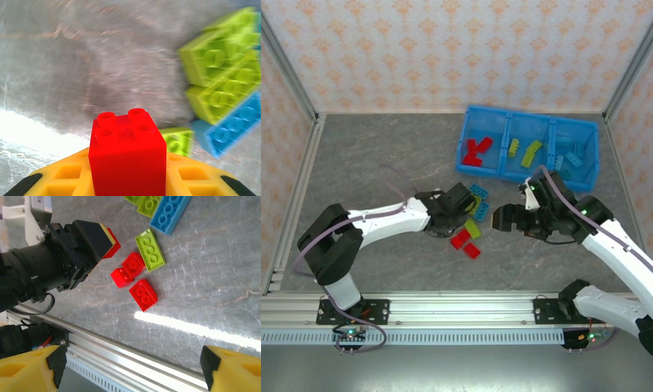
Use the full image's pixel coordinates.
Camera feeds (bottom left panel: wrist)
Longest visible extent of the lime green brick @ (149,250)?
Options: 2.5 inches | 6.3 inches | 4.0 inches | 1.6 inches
2.5 inches
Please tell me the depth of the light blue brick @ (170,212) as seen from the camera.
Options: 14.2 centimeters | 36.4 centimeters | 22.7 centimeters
22.7 centimeters
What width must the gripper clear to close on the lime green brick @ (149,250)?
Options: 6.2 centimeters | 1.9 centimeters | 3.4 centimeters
3.4 centimeters
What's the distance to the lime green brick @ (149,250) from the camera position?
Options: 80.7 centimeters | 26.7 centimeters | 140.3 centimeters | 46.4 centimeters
26.7 centimeters
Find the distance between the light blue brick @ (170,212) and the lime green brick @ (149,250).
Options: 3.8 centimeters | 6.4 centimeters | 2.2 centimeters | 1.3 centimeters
6.4 centimeters
